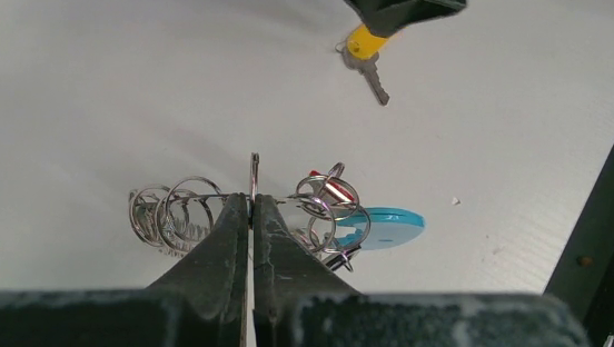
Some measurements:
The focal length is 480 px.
Out of the spot at (229, 211) and the spot at (127, 99), closest to the camera is the spot at (229, 211).
The spot at (68, 248) is at a depth of 12.3 inches.
Seen from the camera, the spot at (575, 52) lies at a depth of 14.1 inches.
In this image, the depth of the spot at (259, 78) is roughly 13.7 inches.
The range from the camera to the spot at (110, 141) is 13.1 inches.
